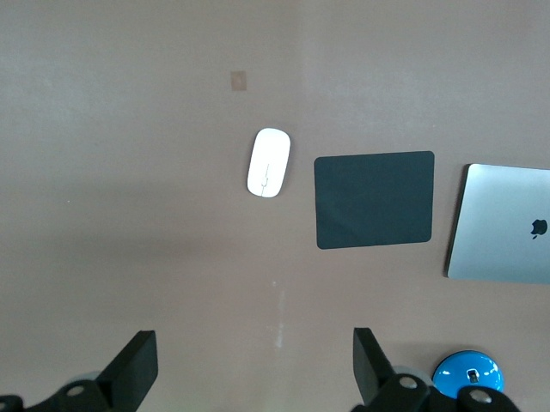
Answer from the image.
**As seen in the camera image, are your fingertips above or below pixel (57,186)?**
Below.

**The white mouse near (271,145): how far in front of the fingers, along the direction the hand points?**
~39.2 centimetres.

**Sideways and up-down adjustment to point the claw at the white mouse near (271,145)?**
Right by 0.0 centimetres and up by 13.3 centimetres.

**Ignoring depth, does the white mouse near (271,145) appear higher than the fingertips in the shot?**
Yes.

